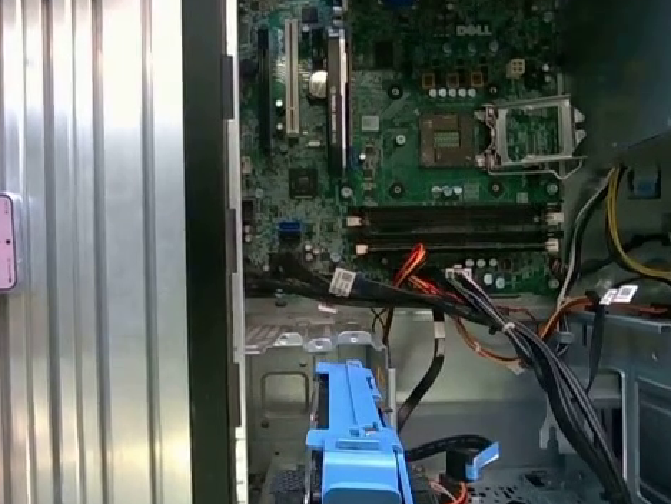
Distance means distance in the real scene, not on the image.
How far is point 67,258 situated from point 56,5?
0.665ft

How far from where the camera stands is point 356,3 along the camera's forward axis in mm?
439

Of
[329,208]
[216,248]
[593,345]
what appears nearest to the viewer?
[216,248]

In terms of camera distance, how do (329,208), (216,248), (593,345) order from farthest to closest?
(329,208) > (593,345) > (216,248)

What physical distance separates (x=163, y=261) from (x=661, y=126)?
349 mm

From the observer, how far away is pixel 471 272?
1.400 feet

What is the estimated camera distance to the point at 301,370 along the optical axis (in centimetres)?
44.3

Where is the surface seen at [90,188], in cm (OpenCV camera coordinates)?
(-19.5, -5.1, 44.5)

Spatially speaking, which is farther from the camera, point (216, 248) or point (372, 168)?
point (372, 168)

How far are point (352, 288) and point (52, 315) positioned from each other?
252 millimetres

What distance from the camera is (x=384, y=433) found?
15.3 centimetres

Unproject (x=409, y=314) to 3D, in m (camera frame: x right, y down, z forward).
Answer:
(0.058, 0.049, 0.446)

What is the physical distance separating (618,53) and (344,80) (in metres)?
0.17

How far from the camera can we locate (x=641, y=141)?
1.129 ft

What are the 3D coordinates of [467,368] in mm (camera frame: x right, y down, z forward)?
(104, 92, 450)

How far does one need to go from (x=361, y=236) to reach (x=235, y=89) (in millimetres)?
171

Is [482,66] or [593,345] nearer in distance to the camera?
[593,345]

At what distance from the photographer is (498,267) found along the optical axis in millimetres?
430

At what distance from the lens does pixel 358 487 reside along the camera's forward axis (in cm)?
11.8

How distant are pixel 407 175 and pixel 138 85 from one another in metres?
0.22

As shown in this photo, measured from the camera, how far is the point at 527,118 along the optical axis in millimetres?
439

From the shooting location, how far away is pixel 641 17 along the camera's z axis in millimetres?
344

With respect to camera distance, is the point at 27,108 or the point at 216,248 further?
the point at 27,108
